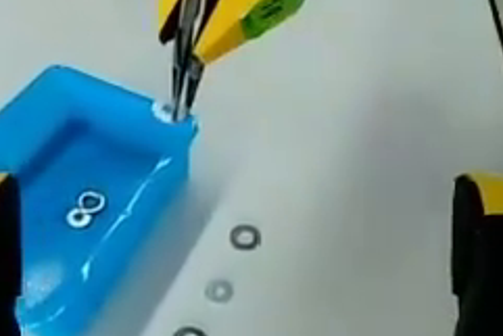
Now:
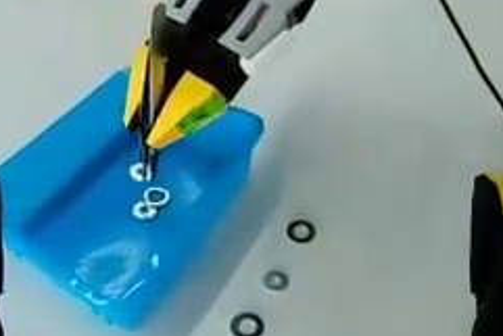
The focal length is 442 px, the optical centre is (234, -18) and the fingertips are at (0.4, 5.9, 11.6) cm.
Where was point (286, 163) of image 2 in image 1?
[230, 165]
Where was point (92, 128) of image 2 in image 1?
[26, 128]
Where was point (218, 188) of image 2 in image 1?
[149, 196]
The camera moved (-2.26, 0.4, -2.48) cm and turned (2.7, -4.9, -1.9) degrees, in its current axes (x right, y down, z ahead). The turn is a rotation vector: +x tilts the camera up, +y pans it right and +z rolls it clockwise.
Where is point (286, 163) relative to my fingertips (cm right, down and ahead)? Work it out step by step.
Match in image 1: (230, 165)
Lens distortion: too large to triangulate
Estimated depth ≈ 31.6 cm
Right of the camera ≈ 4.0 cm
Down from the camera ≈ 13.8 cm
From the fingertips = (right, down, depth) - fingertips = (4.0, 13.8, 31.6) - (0.4, 5.9, 11.6) = (3.6, 7.9, 20.0) cm
Between the fingers? no
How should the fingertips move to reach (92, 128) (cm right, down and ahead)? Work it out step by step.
Match in image 1: (26, 128)
Lens distortion: too large to triangulate
Estimated depth ≈ 30.1 cm
Right of the camera ≈ -10.4 cm
Down from the camera ≈ 10.7 cm
From the fingertips = (right, down, depth) - fingertips = (-10.4, 10.7, 30.1) - (0.4, 5.9, 11.6) = (-10.8, 4.8, 18.5) cm
Between the fingers? no
